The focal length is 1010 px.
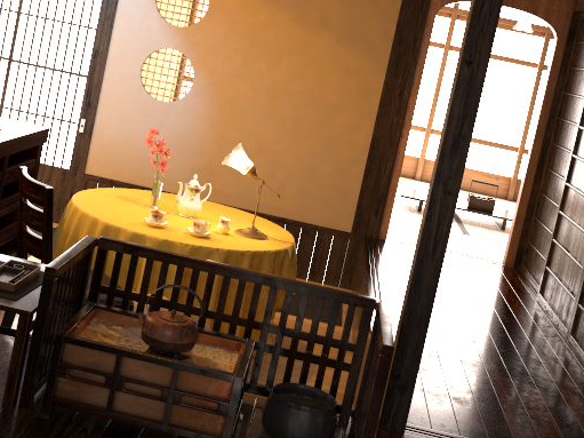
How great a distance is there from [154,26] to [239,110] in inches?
36.3

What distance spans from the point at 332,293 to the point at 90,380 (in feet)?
3.29

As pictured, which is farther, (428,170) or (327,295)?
(428,170)

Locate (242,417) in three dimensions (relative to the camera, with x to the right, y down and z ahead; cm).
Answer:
(-18, 73, 387)

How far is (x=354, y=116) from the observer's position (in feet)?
25.4

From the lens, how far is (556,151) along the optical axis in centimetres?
753

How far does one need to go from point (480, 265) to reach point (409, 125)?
3.87 feet

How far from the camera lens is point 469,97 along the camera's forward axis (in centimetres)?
384

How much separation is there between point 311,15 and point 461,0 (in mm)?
1134

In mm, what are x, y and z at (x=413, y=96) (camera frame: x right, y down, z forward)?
(924, -933, 7705)

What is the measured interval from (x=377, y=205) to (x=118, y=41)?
2379 mm

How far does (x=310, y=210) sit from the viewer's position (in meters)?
7.90

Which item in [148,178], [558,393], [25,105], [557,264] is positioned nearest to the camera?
[558,393]

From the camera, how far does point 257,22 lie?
7.67 meters

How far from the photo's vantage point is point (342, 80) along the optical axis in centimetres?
772

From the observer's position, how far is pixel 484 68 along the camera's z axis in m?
3.82

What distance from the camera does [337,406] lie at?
4.03m

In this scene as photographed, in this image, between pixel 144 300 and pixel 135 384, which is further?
pixel 144 300

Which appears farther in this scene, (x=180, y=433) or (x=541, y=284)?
(x=541, y=284)

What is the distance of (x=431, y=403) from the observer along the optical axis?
4495 millimetres

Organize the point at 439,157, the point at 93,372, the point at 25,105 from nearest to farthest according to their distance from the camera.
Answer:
the point at 93,372 → the point at 439,157 → the point at 25,105

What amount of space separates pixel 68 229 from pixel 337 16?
119 inches

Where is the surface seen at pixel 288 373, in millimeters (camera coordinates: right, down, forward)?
(-15, 596, 4034)
